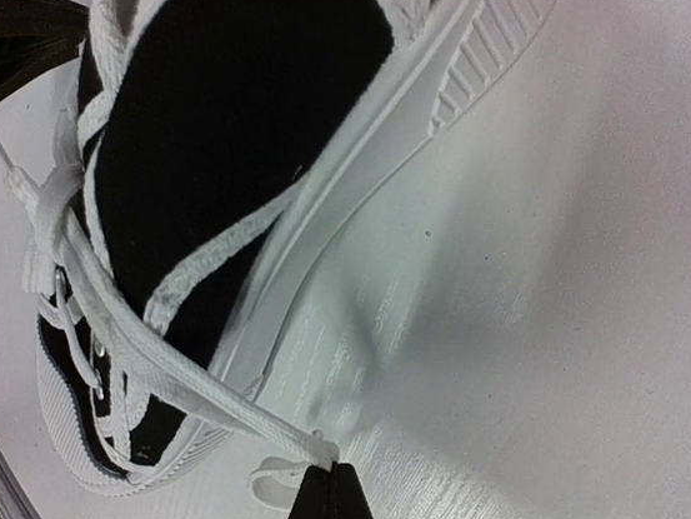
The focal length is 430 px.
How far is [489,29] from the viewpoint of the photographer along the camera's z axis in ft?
0.232

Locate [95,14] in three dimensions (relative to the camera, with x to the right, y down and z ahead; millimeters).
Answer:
(-48, -48, 65)

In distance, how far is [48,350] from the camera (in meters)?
0.131

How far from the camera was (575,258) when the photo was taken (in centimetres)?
8.9

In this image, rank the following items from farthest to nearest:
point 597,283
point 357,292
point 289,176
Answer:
point 357,292 → point 597,283 → point 289,176

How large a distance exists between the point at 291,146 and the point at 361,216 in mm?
52

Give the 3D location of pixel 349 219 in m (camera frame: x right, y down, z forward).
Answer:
(0.001, -0.010, 0.111)

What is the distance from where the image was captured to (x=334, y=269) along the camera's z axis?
118 millimetres

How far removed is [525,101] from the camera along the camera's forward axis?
92 mm

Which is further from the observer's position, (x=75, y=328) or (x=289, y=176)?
(x=75, y=328)

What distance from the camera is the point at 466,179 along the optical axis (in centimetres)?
10.0

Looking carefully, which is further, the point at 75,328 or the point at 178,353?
the point at 75,328

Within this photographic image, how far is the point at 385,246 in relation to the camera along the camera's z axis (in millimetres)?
111

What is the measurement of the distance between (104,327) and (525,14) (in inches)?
4.22

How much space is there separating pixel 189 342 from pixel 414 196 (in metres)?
0.064

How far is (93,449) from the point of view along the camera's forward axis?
11.6cm

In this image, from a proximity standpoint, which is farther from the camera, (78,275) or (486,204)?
(486,204)

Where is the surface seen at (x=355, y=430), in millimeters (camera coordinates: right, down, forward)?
(3, 49, 117)

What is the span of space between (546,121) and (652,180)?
0.094ft

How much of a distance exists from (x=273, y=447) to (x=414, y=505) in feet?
0.163

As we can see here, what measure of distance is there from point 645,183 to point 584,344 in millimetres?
40

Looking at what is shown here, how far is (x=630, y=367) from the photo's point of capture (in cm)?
8.3

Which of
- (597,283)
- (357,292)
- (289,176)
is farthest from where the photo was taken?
(357,292)
